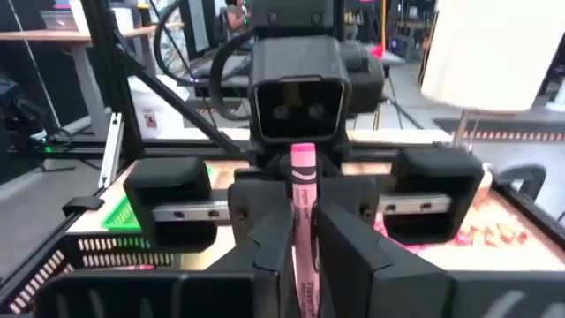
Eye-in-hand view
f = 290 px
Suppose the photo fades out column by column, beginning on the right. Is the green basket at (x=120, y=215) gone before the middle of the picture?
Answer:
No
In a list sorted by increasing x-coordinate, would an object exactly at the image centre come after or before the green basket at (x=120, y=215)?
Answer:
After
